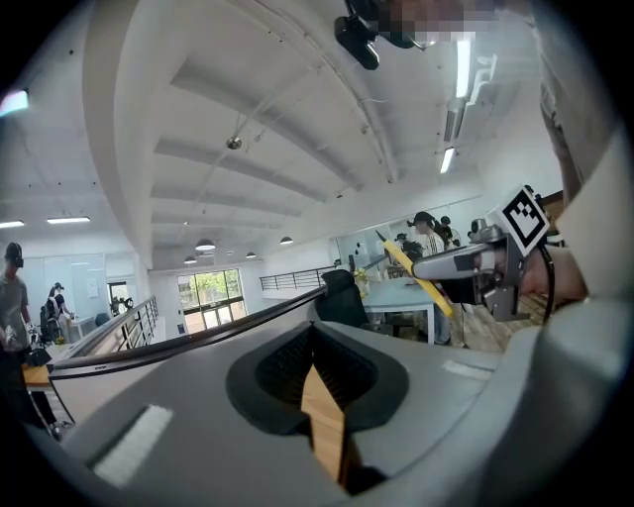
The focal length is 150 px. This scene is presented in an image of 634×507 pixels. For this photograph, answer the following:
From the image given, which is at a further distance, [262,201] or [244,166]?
[262,201]

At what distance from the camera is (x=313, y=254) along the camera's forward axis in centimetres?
630.5

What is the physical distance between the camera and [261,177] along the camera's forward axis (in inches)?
137.07

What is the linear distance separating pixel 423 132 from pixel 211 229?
7489 millimetres

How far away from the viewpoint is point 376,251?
5307mm

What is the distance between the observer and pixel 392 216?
4755 mm

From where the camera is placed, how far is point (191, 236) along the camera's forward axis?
16.817ft

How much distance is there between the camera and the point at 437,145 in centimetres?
270.0

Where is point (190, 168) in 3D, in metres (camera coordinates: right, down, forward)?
(-2.741, -1.853, 2.471)

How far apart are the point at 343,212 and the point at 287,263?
3368 millimetres

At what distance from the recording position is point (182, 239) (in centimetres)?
496.7

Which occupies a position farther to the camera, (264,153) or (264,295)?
(264,295)

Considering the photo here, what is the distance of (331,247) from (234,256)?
451.4 cm

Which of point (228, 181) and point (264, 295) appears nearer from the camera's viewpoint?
point (228, 181)

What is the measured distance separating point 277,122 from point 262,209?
334.6 cm

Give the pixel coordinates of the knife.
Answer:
(415, 278)

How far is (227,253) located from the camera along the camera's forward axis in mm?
6327

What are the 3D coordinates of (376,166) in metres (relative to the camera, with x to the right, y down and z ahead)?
(1.882, -2.607, 3.981)
